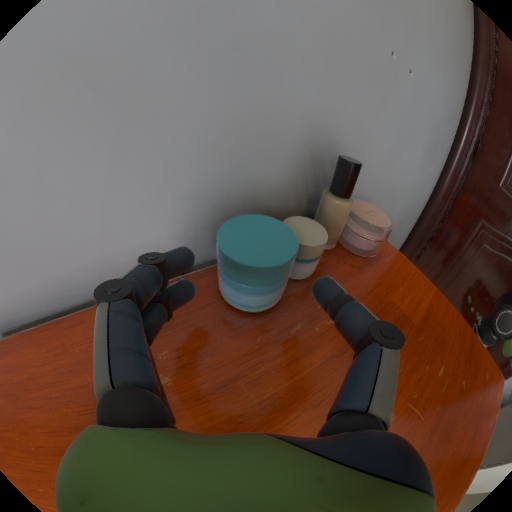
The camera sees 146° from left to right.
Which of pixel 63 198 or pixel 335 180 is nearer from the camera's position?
pixel 63 198

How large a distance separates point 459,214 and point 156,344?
3.568 ft

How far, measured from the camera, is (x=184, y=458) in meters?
0.019

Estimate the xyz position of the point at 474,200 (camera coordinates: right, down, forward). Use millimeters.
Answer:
(923, -234, 460)

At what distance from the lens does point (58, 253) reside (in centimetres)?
10.8

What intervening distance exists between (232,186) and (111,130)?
10.9 cm

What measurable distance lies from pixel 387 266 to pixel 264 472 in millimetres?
268

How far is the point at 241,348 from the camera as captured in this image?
0.140 meters

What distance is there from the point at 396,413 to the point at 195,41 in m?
0.305

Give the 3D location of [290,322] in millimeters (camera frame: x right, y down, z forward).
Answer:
(29, 55, 160)

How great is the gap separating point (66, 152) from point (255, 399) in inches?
8.10

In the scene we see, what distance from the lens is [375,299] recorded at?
0.184m

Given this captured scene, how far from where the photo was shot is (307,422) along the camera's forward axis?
0.101m

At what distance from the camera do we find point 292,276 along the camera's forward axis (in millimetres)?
189

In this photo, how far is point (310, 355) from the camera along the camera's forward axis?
5.48 inches

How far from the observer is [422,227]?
0.728m

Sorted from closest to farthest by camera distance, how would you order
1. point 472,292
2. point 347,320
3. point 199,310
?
1. point 347,320
2. point 199,310
3. point 472,292

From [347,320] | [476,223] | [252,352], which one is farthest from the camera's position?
[476,223]

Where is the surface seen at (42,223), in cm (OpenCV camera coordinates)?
(-15.8, -2.4, 8.7)

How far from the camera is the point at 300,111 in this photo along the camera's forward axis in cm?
14.5

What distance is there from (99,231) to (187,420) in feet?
0.496

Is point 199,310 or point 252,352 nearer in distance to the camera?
point 252,352
